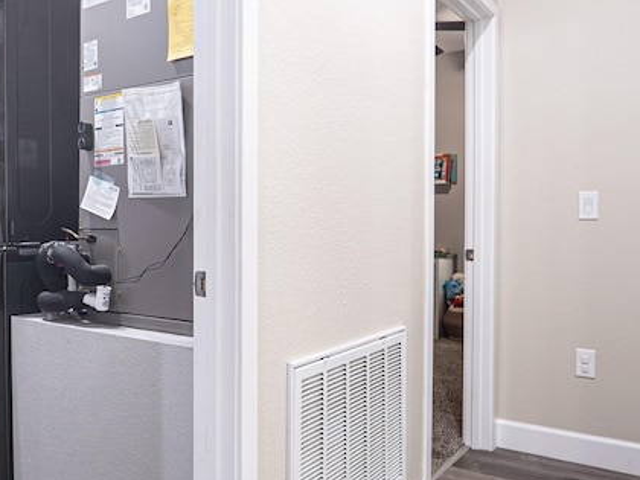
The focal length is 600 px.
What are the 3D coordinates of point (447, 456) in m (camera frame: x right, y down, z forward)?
(0.56, 0.97, 2.76)

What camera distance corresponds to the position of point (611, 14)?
2.65m

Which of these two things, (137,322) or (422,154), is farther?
(422,154)

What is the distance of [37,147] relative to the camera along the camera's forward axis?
6.31ft

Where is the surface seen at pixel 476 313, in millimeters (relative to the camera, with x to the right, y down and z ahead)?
(716, 337, 2854)

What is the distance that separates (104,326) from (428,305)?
44.1 inches

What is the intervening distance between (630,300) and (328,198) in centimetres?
169

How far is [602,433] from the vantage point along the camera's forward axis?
2.71 meters

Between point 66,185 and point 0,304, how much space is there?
18.0 inches

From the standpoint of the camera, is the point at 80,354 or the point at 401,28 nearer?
the point at 80,354

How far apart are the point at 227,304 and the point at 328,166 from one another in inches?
20.0

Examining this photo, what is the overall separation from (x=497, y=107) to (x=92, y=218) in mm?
1941

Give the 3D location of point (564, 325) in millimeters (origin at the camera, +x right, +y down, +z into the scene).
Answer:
(1081, 378, 2779)

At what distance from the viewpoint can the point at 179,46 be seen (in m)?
1.54

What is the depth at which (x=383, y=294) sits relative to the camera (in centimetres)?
189

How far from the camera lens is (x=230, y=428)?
1.29 m

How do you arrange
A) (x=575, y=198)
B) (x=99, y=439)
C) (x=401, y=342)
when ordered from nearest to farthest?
(x=99, y=439)
(x=401, y=342)
(x=575, y=198)

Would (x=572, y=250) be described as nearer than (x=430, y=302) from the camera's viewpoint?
No

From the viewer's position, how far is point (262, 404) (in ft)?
4.46

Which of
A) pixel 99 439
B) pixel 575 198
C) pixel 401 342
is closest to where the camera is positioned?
pixel 99 439

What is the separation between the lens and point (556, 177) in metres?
2.78

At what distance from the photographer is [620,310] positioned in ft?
8.74

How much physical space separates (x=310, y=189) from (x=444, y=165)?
4417mm
